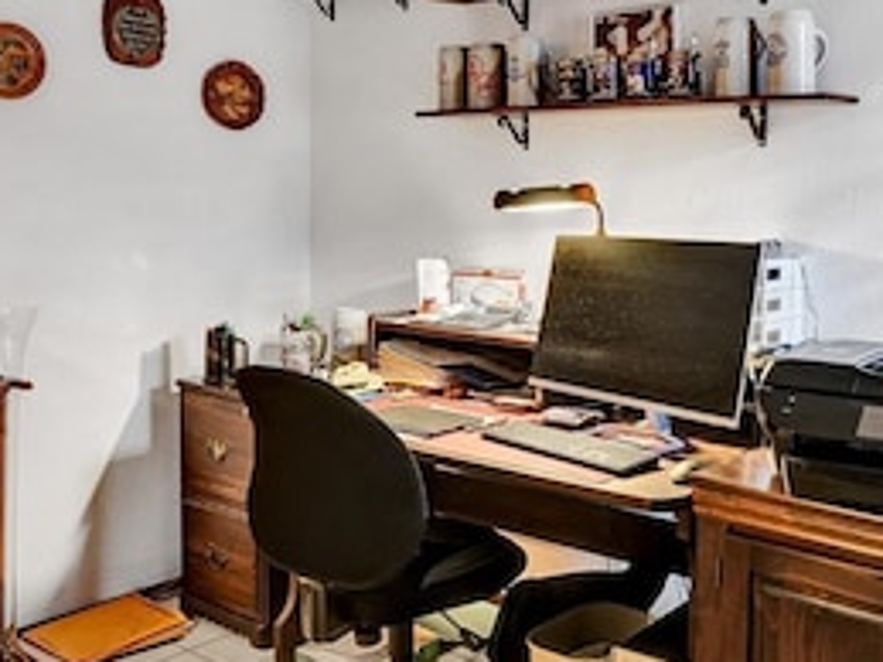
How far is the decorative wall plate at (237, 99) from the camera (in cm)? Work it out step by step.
Edges: (233, 59), (233, 132)
True size ≈ 24.5 cm
Size in the image = 132 − 59 = 73 px
Focal length ≈ 1060 px
Depth = focal length × true size / size in the image = 1060 × 24.5 / 73 = 355.8 cm
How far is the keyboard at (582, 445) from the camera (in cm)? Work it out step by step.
Edges: (485, 429), (656, 466)
True size ≈ 38.7 cm
Size in the image = √((656 − 485)² + (466 − 429)²) = 175 px
Depth = focal length × true size / size in the image = 1060 × 38.7 / 175 = 234.4 cm
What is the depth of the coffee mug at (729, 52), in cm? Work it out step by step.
Edges: (730, 17), (730, 98)
True size ≈ 20.5 cm
Size in the image = 98 − 17 = 81 px
Depth = focal length × true size / size in the image = 1060 × 20.5 / 81 = 268.3 cm
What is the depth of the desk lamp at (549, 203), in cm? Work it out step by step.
Edges: (494, 192), (605, 217)
True size ≈ 31.8 cm
Size in the image = √((605 − 494)² + (217 − 192)²) = 114 px
Depth = focal length × true size / size in the image = 1060 × 31.8 / 114 = 295.7 cm
